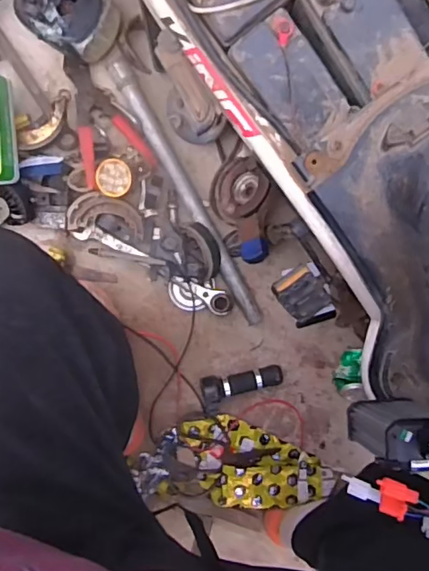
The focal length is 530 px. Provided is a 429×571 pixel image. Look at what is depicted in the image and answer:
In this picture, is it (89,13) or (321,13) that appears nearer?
(321,13)

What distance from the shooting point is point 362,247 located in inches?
22.14

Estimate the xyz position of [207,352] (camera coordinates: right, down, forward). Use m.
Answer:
(-0.012, 0.110, 0.858)

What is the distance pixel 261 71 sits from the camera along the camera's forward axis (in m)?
0.577

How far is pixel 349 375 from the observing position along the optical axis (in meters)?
0.833

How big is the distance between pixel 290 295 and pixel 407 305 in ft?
0.488

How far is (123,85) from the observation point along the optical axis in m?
0.808

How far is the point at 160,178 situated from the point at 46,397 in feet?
1.583

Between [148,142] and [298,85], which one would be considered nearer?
[298,85]

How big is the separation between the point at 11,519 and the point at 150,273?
457 mm

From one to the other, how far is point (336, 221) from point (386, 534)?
380 millimetres

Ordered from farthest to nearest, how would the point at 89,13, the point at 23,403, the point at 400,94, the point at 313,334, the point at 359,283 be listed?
the point at 313,334 → the point at 89,13 → the point at 359,283 → the point at 400,94 → the point at 23,403

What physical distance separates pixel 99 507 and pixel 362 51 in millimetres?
513

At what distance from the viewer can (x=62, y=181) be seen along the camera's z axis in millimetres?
826

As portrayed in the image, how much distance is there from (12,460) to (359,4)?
21.36 inches

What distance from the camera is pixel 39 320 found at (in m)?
0.408

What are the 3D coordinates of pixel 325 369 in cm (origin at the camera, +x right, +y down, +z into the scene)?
(18.3, 14.0, 87.4)

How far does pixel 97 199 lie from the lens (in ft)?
2.640

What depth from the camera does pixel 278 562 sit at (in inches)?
34.37

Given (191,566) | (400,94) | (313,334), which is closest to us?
(191,566)

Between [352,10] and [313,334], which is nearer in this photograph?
[352,10]

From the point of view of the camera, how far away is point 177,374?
0.852m

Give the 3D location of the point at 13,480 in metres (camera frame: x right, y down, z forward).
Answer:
(-0.160, 0.156, 0.417)
